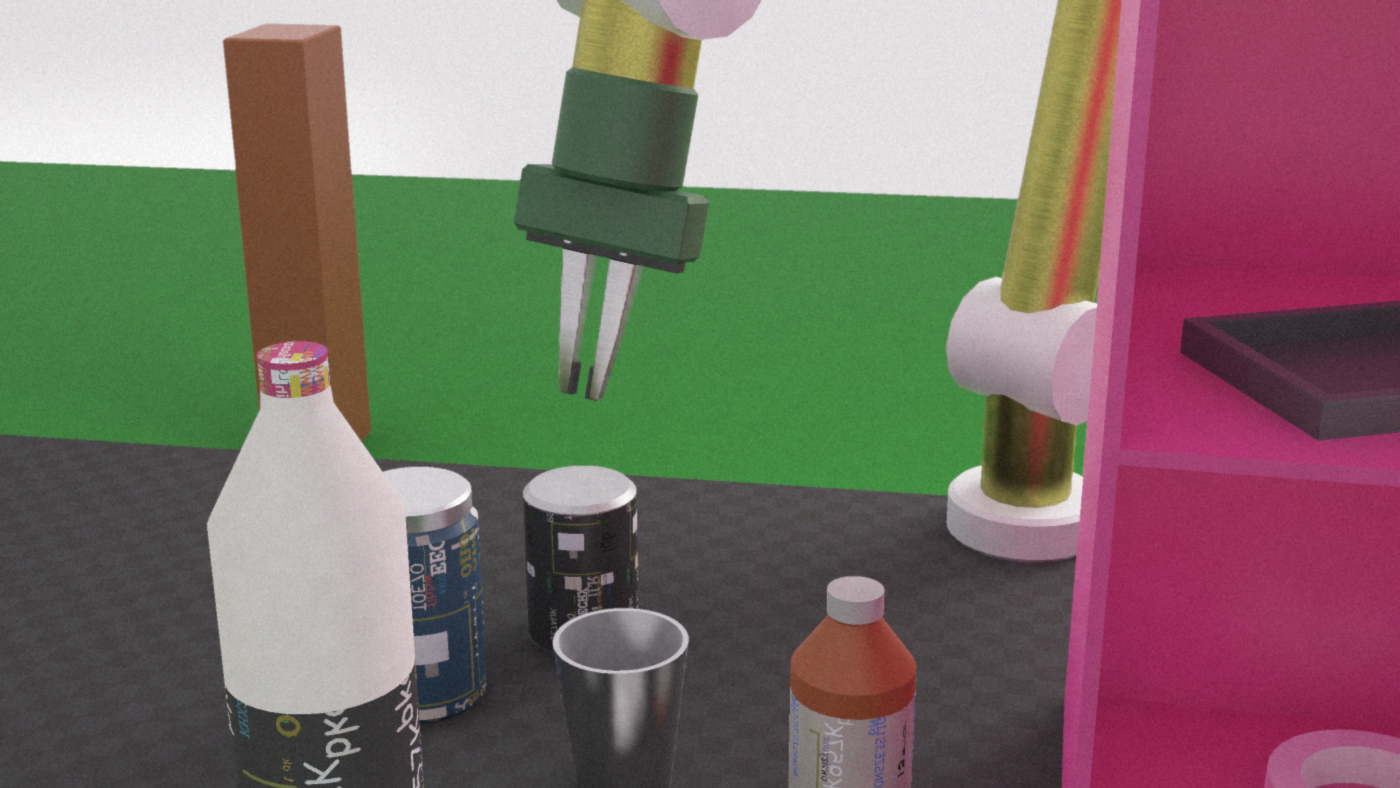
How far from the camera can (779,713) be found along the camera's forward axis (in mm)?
1065

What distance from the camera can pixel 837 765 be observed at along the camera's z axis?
90.4cm

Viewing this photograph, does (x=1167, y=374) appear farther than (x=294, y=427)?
Yes

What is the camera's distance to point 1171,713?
1050 mm

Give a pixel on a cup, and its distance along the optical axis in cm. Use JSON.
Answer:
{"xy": [622, 705], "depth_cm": 92.5}

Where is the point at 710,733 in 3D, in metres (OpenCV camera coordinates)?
(0.006, 0.206, 1.043)

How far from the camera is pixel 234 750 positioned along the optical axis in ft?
2.624

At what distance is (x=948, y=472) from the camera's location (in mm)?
3332

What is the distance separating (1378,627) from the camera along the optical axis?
1.016 metres

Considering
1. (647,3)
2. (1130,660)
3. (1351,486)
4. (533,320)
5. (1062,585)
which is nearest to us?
(647,3)

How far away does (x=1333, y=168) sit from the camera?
93.2 centimetres

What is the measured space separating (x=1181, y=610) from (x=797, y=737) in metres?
0.273

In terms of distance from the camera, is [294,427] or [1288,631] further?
[1288,631]

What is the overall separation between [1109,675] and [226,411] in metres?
2.884

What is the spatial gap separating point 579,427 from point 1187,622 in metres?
2.580

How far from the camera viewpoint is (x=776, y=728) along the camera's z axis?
104.8 centimetres

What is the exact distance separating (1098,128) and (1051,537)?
0.296m

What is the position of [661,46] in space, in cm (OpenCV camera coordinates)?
(-2.0, -18.3, 90.4)
